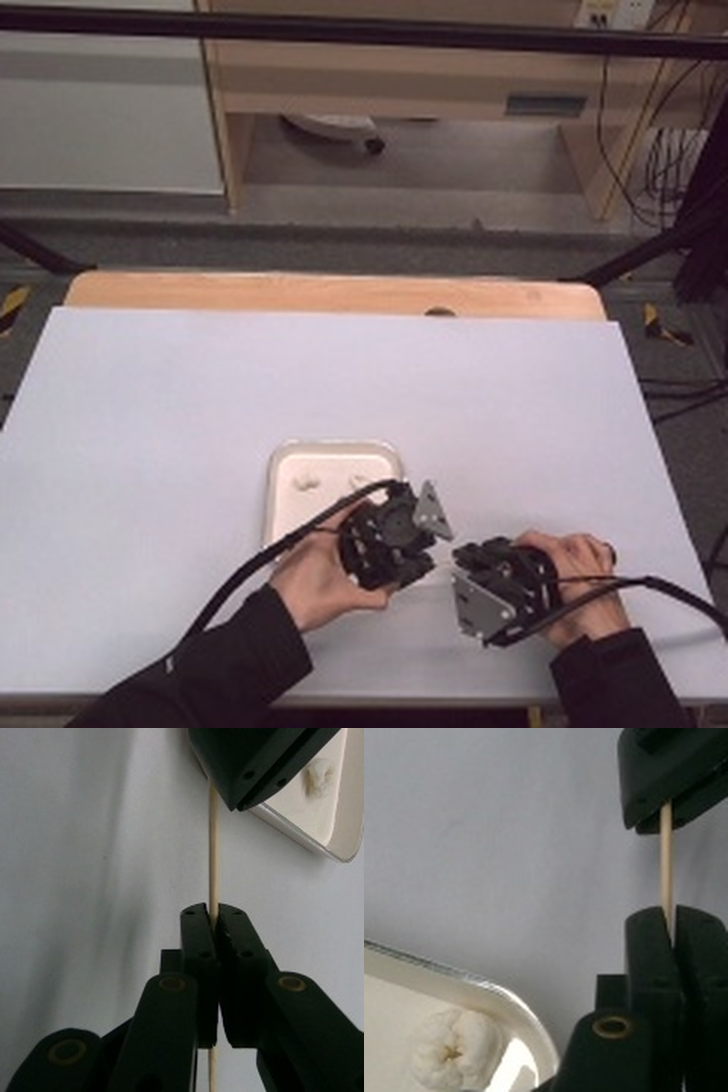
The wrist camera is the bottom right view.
**Question:** What's the camera depth reading for the spot at pixel (364, 862)? Report lengths in millimetres.
**Answer:** 169 mm

**Question:** What's the camera depth reading for the spot at pixel (486, 1040)? Report lengths in millimetres.
**Answer:** 135 mm

**Question:** What's the camera depth reading for the spot at pixel (541, 1016)? Report lengths in millimetres.
**Answer:** 146 mm

**Question:** What's the camera depth reading for the spot at pixel (718, 884)? Report lengths in millimetres.
**Answer:** 147 mm

**Question:** What's the camera depth reading for the spot at pixel (598, 779)? Report lengths in millimetres.
**Answer:** 164 mm

**Question:** What's the camera depth reading for the spot at pixel (595, 762)? Report lengths in millimetres.
**Answer:** 166 mm

